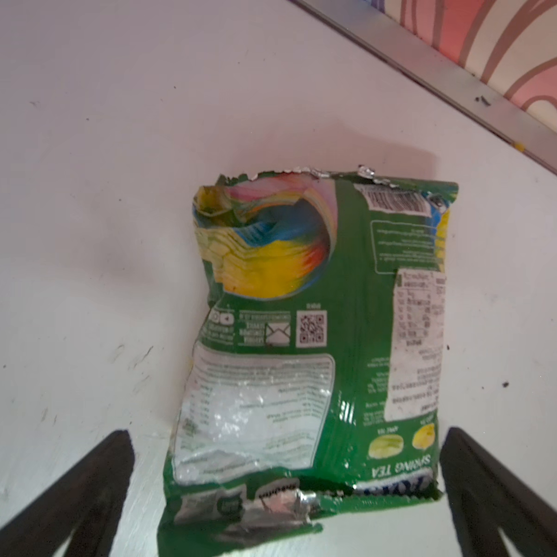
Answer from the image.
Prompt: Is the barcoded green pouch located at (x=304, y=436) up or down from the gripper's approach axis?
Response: down

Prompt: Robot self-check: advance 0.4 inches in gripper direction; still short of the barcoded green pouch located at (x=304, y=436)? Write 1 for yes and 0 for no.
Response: 1

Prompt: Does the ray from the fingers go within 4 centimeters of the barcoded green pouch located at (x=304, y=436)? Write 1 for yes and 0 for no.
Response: 1

